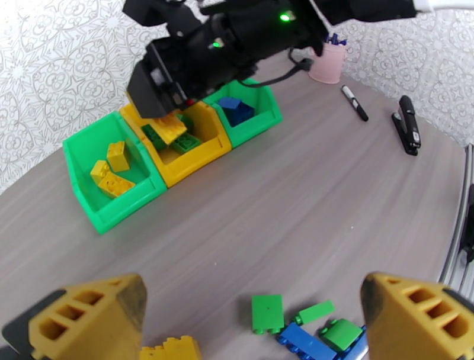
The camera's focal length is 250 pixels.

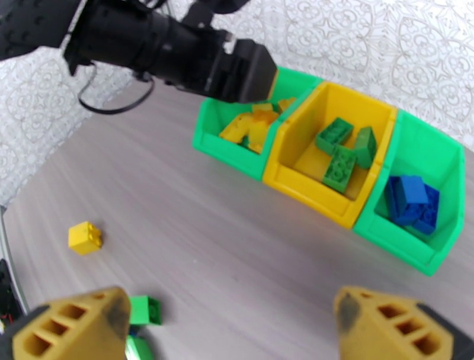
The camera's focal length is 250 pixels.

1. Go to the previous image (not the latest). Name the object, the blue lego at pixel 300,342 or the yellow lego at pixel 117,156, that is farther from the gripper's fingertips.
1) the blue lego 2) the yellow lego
2
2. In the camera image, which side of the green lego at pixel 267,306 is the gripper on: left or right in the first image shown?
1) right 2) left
2
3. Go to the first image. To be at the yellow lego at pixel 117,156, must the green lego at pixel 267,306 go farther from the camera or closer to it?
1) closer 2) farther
2
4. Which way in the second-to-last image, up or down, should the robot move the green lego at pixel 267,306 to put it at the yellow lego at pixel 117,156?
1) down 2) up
2
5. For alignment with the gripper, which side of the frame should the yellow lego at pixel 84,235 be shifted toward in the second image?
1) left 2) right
2
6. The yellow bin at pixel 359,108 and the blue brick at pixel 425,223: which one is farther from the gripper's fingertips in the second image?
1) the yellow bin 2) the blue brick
1
